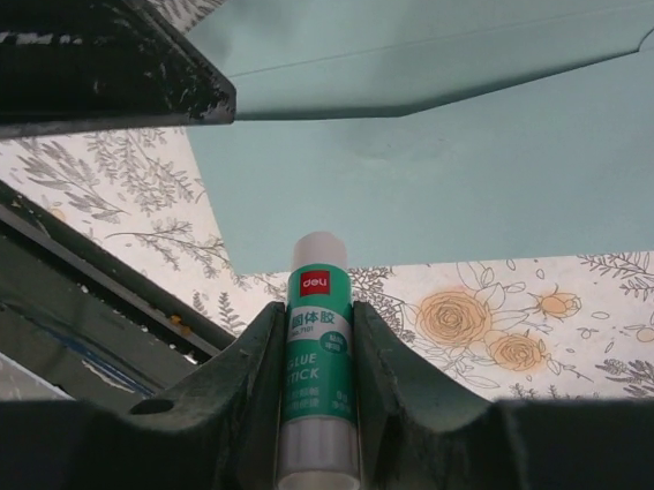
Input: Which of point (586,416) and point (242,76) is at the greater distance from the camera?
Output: point (242,76)
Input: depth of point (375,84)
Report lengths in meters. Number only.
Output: 0.228
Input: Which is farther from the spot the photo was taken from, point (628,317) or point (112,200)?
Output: point (112,200)
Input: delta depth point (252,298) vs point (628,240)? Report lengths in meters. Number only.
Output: 0.074
